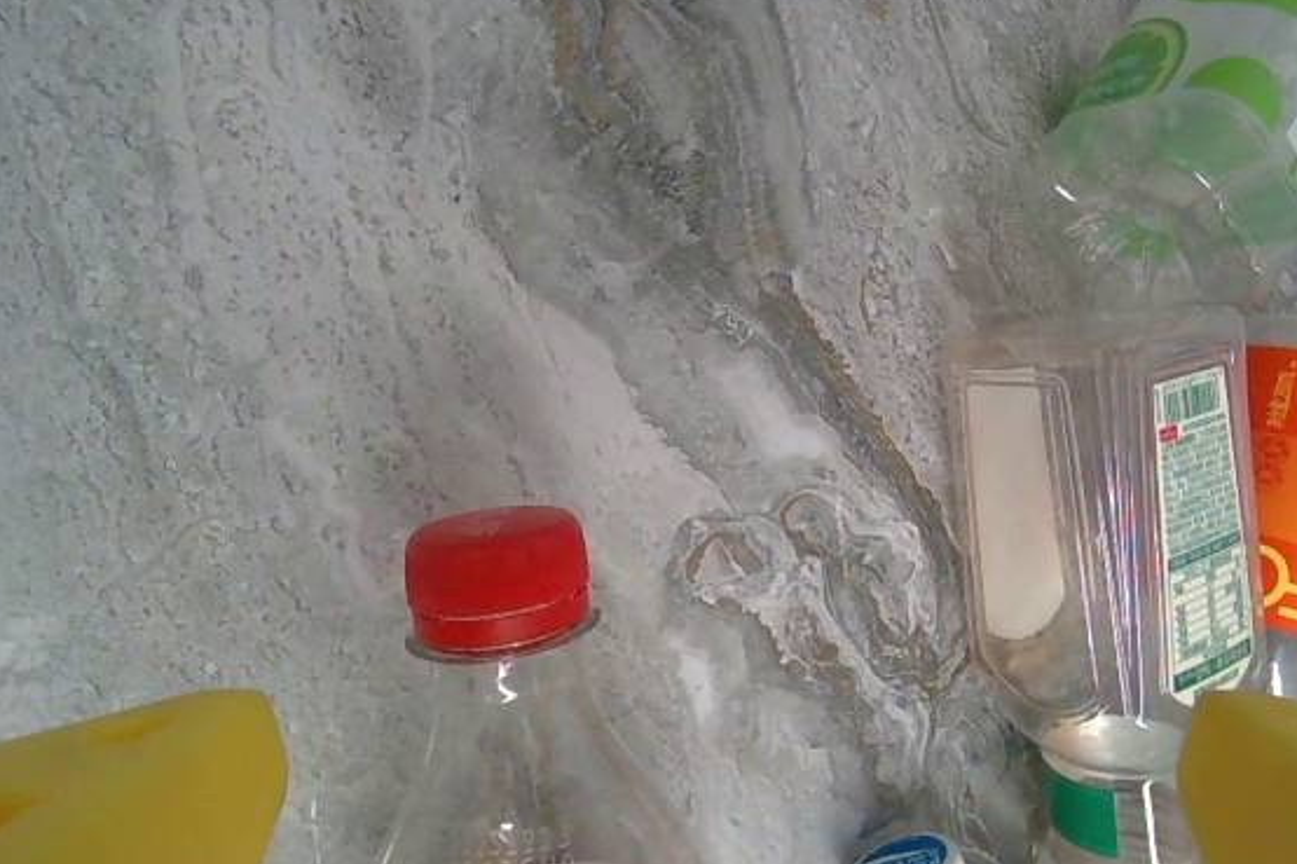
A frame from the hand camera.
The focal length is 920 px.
Edge to edge, the red cap spans 29 millimeters.
